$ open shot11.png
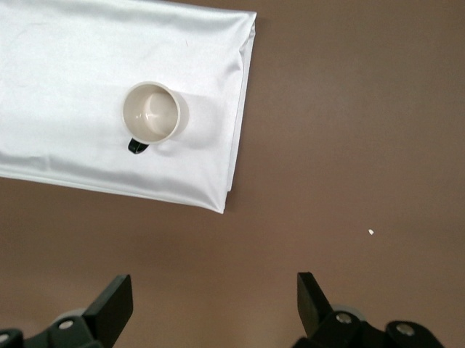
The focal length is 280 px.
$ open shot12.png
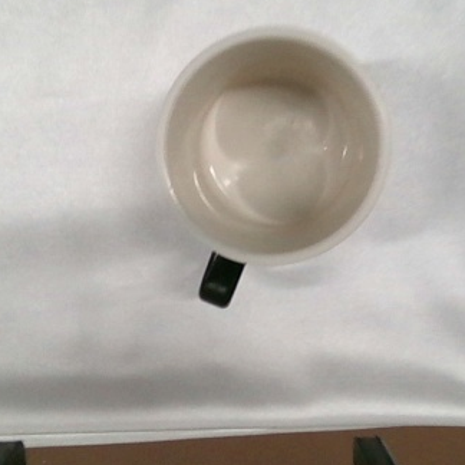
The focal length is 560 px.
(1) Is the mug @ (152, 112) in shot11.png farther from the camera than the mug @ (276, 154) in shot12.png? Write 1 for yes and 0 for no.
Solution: 1
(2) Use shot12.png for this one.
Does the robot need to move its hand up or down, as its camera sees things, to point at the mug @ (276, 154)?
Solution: up
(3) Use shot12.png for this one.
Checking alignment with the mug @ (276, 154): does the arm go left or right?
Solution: right
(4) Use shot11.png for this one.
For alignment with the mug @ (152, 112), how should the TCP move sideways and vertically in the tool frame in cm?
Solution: left 13.5 centimeters, then up 13.3 centimeters
